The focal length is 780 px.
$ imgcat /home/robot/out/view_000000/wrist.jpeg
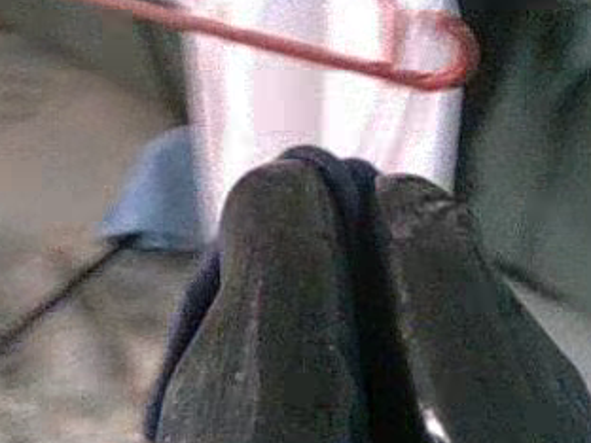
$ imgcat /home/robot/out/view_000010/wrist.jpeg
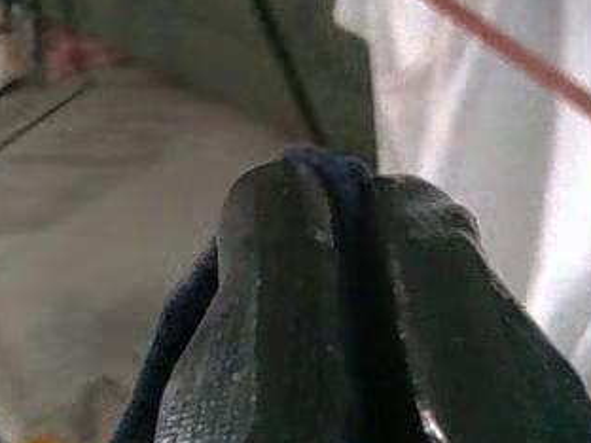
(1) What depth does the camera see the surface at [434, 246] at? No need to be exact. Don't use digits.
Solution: Seventy-four millimetres
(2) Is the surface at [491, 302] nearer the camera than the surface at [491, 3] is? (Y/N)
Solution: Y
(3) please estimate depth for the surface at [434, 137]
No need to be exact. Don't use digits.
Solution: Four hundred thirty-five millimetres
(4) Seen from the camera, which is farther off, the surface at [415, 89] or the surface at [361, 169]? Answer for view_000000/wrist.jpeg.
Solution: The surface at [415, 89]
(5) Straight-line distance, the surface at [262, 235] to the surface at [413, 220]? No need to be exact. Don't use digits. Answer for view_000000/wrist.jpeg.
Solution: Fifteen millimetres
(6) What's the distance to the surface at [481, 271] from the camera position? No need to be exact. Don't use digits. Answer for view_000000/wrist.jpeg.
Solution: Seventy-two millimetres
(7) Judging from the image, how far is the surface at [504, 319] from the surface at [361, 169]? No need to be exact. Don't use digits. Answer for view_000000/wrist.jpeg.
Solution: Thirty-one millimetres
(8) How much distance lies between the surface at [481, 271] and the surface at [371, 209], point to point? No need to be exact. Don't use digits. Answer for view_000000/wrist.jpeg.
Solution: Fifteen millimetres
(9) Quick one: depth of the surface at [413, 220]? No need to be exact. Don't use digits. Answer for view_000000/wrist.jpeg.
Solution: Seventy-seven millimetres
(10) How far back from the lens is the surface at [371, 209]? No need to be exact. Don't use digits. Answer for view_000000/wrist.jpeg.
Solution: Eighty-two millimetres
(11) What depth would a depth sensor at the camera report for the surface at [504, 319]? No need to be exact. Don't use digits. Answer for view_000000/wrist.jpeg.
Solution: Sixty-eight millimetres
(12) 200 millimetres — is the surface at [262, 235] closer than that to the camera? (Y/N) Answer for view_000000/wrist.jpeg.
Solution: Y
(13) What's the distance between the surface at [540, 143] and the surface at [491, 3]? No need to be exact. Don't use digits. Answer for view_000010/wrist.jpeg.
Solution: Seventy-five millimetres
